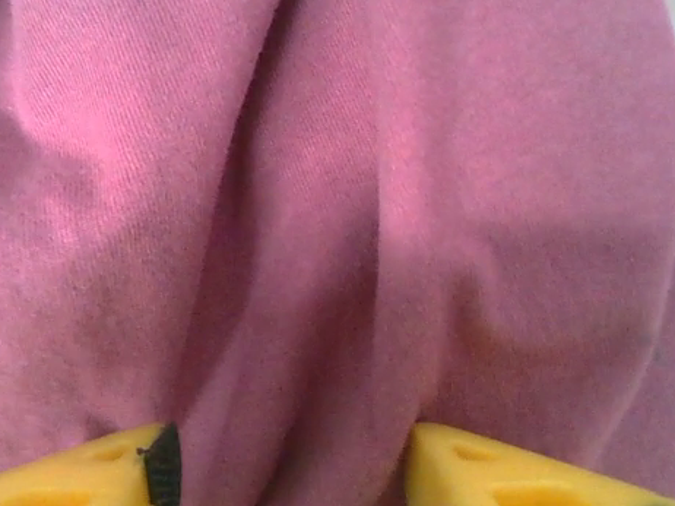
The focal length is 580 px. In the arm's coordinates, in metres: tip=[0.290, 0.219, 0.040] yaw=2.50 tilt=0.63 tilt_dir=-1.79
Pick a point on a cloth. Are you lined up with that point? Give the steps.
Cloth: pixel (298, 168)
Going straight down, the gripper lands at: (300, 444)
Offset right in the image: about 0.000 m
Offset up in the image: about 0.048 m
Image right, in the arm's axes = (cos(yaw), sin(yaw)) = (cos(2.50), sin(2.50)) = (-0.801, 0.598)
Image up, in the arm's axes = (-sin(yaw), cos(yaw)) = (-0.598, -0.801)
Move = offset right * image right + offset up * image up = 0.000 * (-0.801, 0.598) + 0.048 * (-0.598, -0.801) = (-0.029, -0.038) m
New position = tip + move = (0.290, 0.219) + (-0.029, -0.038) = (0.261, 0.181) m
Length of the move = sqrt((-0.029)^2 + (-0.038)^2) = 0.048 m
Lined up (within 0.02 m)? 0.048 >= 0.02, so no
